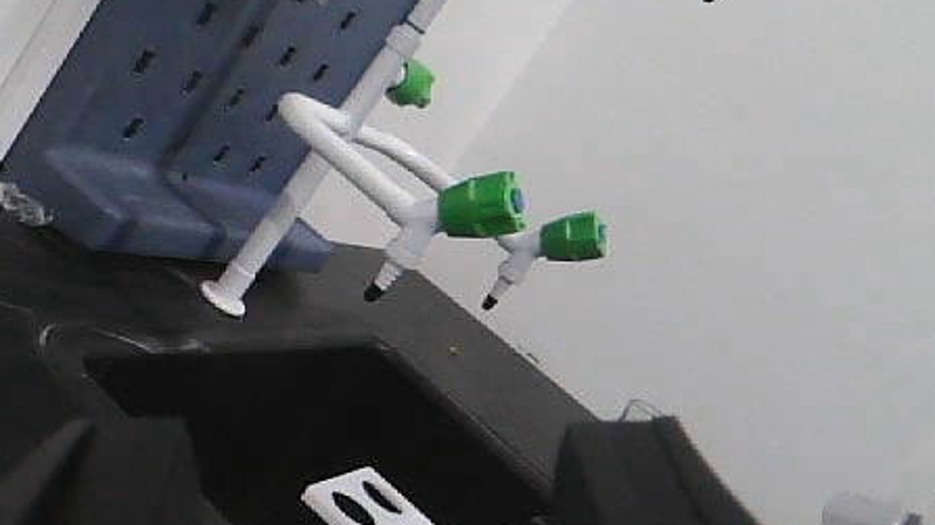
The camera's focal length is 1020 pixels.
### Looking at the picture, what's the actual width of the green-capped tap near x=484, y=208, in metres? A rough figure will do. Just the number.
0.06

